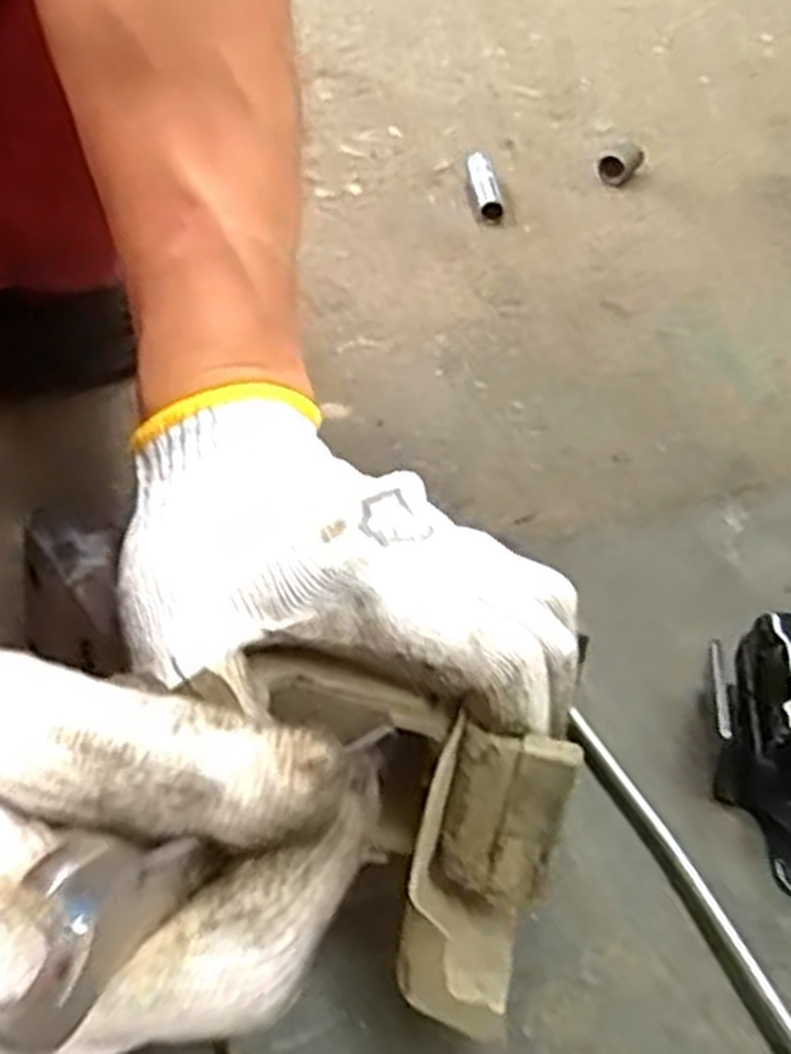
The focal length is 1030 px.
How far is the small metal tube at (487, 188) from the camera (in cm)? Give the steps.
Endpoints: (476, 151), (494, 224)
Actual span ≈ 5.8 cm
Apparent span = √((494 − 476)² + (224 − 151)²) = 75 px
Distance = focal length × actual span / apparent span = 1030 × 5.8 / 75 = 79.7 cm
